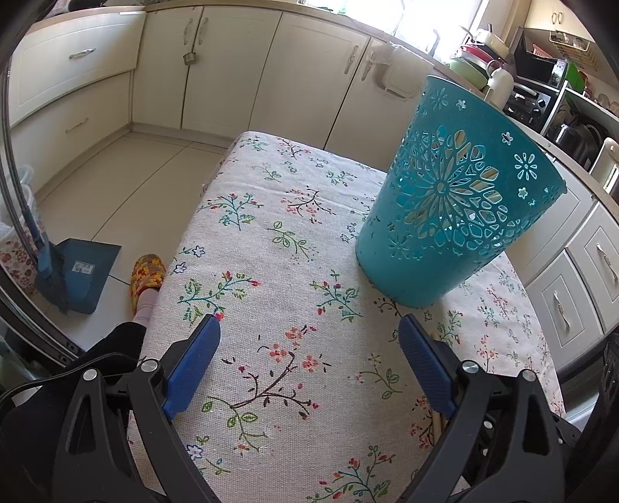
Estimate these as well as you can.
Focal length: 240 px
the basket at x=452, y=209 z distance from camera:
4.7 inches
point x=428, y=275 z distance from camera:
6.1 inches
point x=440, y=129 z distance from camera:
4.2 inches
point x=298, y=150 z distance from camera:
11.9 inches
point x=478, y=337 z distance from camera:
7.3 inches
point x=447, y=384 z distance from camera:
2.5 inches
